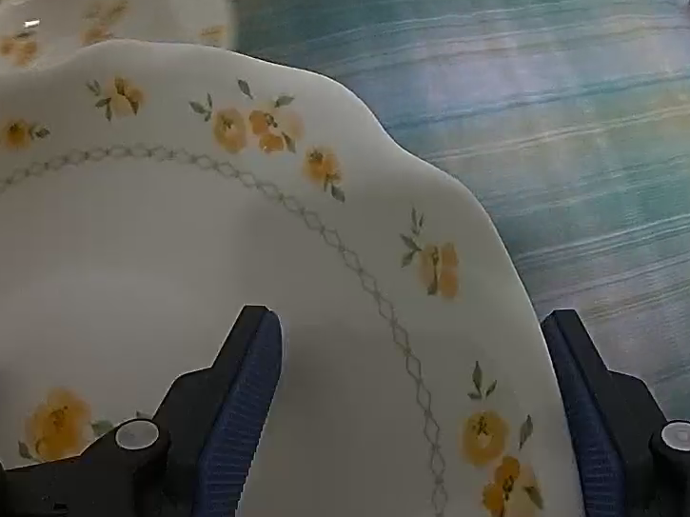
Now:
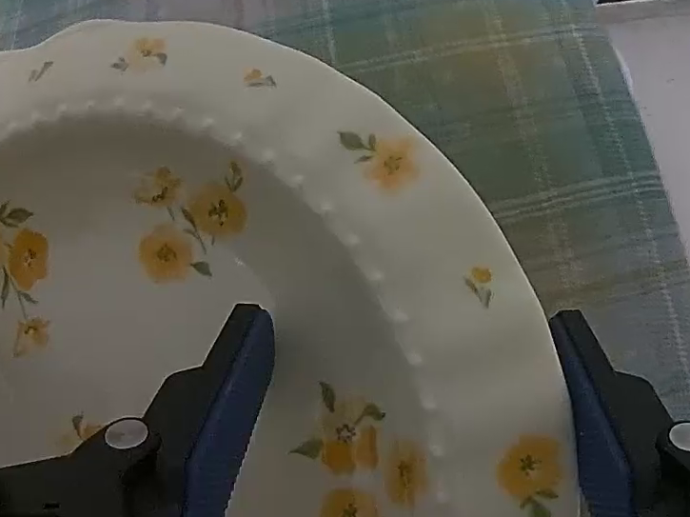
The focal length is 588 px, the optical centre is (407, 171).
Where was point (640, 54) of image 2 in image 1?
hidden
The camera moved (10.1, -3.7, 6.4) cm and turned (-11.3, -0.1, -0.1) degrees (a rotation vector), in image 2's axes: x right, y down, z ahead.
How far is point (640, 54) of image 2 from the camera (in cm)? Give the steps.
In image 1: hidden, so can't triangulate
Depth ≈ 99.4 cm
